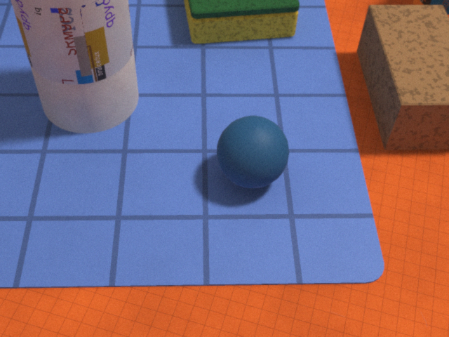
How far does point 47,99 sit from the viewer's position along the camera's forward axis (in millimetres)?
341

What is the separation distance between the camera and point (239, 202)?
0.326 m

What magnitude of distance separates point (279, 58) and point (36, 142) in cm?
17.0

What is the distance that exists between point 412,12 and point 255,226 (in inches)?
6.97

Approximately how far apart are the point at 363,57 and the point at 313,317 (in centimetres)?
18.9

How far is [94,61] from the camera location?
31.4 cm

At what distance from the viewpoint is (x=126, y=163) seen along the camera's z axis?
0.341 m

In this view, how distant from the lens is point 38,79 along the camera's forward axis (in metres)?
0.333

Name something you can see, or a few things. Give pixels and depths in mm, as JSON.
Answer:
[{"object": "ball", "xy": [252, 152], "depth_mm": 304}]

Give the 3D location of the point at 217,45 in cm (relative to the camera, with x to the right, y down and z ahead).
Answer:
(-0.5, -8.5, 40.9)

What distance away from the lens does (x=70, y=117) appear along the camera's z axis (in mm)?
345

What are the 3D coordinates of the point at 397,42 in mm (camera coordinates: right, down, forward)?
(105, -76, 358)

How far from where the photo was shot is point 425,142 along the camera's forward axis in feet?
1.150

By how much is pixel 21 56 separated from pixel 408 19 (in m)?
0.255

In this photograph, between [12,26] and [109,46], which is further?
[12,26]

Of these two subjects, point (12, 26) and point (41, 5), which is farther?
point (12, 26)

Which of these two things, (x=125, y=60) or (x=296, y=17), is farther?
(x=296, y=17)

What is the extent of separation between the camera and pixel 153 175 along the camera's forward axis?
0.336m
